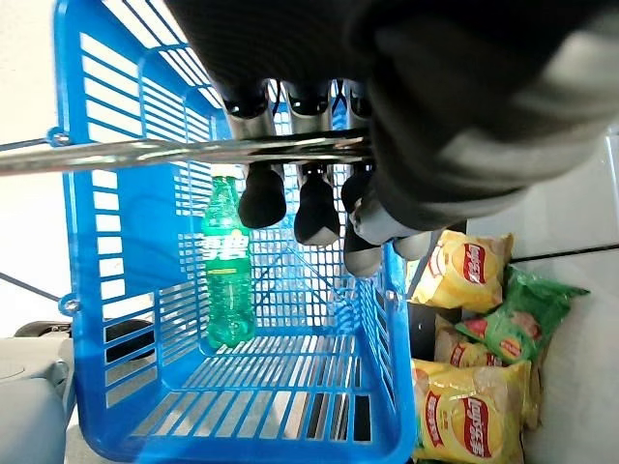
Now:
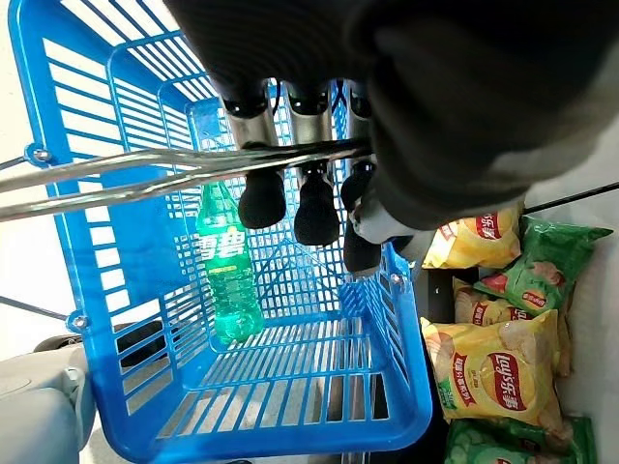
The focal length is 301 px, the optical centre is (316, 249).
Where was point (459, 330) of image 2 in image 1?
[437, 368]
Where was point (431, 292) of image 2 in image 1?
[414, 327]
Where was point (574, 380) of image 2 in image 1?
[541, 433]
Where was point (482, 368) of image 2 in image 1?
[453, 410]
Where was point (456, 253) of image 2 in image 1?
[441, 292]
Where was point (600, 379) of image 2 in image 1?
[565, 435]
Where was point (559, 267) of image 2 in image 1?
[537, 319]
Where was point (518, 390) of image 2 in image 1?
[486, 436]
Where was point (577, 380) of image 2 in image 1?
[544, 434]
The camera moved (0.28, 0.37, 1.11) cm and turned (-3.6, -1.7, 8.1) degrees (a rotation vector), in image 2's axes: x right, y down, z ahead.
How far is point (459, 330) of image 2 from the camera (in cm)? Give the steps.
In image 1: (437, 368)
Lens distortion: small
Without the rotation = (437, 368) rotated by (3.6, 1.7, -8.1) degrees = (459, 330)
Parallax in x = 459 - 459 = 0 px, too small to triangulate
Estimated depth ≈ 53.0 cm
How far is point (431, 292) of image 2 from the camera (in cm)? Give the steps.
In image 1: (414, 327)
Lens distortion: small
Without the rotation = (414, 327) rotated by (3.6, 1.7, -8.1) degrees = (431, 293)
Parallax in y = 293 - 292 = 1 px, too small to triangulate
Estimated depth ≈ 64.0 cm
